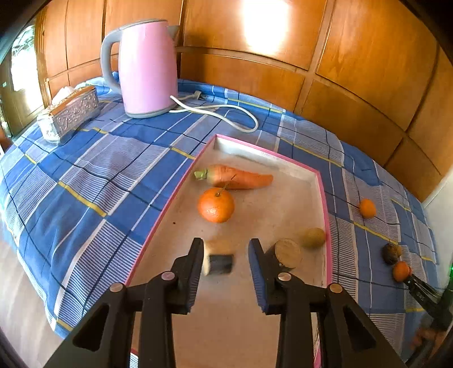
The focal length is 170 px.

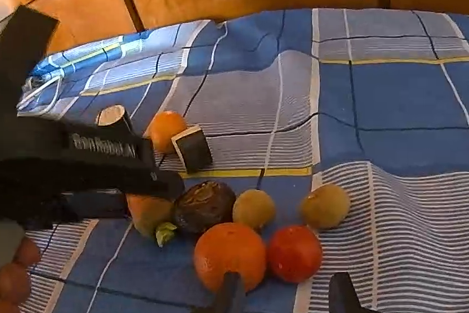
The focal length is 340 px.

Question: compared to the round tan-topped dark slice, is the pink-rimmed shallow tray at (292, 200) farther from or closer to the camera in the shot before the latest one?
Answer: farther

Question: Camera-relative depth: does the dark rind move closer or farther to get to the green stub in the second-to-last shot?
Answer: farther

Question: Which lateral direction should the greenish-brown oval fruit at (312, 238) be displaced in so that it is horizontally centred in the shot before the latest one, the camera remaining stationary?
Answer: left

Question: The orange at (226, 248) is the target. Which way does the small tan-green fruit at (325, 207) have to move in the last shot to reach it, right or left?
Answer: left

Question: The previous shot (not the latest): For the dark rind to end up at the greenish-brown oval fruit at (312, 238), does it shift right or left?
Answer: right

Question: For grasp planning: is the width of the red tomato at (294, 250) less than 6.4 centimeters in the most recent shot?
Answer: Yes

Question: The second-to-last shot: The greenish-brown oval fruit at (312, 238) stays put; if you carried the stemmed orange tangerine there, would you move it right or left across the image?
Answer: right

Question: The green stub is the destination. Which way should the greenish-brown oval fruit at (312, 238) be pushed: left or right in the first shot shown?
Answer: left

